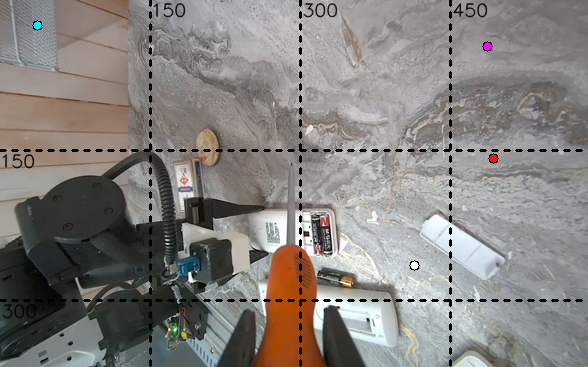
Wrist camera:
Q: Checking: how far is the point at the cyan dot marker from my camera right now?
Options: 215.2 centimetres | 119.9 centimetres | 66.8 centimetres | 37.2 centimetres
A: 37.2 centimetres
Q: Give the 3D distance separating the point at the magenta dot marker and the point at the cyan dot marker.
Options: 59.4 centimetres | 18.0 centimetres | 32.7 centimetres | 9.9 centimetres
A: 59.4 centimetres
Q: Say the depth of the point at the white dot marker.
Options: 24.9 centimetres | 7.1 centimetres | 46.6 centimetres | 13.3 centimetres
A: 24.9 centimetres
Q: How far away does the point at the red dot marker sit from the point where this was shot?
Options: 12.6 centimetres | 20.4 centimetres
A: 20.4 centimetres
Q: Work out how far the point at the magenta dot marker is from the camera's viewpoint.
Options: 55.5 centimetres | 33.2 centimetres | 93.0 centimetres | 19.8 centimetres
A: 19.8 centimetres
